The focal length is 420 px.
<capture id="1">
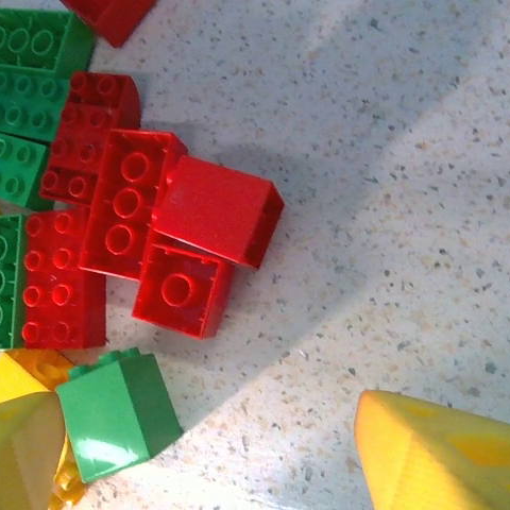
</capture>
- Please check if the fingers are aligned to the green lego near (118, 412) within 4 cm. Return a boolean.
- false
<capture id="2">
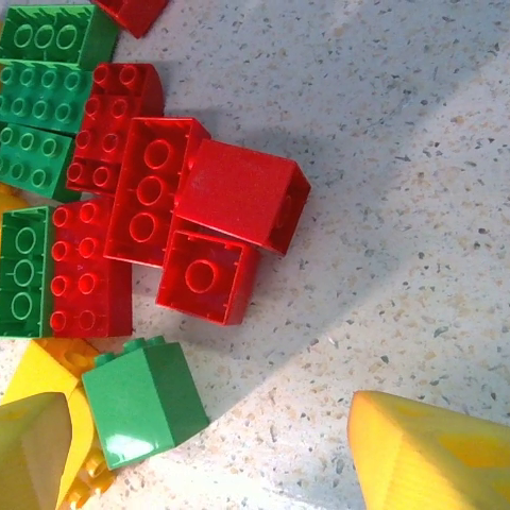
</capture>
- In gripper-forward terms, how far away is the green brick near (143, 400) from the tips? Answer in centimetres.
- Around 4.8 cm forward.
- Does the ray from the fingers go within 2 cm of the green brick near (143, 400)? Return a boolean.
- false
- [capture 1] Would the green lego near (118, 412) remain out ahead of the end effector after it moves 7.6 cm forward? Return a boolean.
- false
